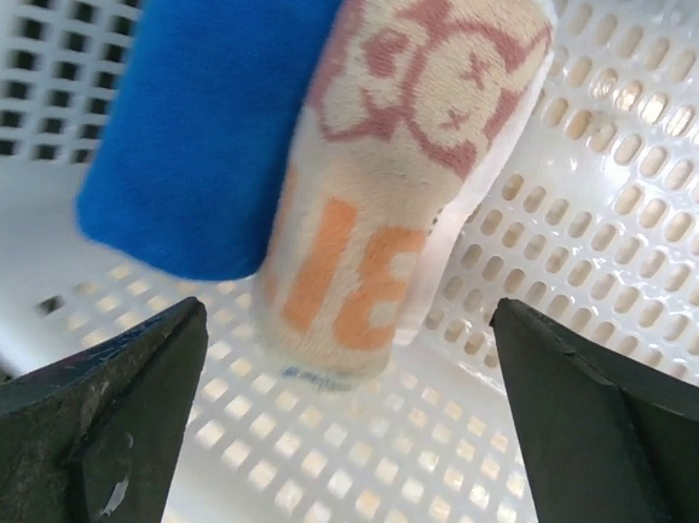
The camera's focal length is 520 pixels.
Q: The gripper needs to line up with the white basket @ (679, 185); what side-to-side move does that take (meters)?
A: right by 0.114
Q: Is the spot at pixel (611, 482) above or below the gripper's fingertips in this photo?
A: Below.
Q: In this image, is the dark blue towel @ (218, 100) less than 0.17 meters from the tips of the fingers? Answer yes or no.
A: Yes.
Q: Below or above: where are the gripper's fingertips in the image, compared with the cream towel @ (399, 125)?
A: Below.
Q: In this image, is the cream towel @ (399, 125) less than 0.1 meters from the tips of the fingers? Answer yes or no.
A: Yes.
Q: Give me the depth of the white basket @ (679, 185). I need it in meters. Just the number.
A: 0.183
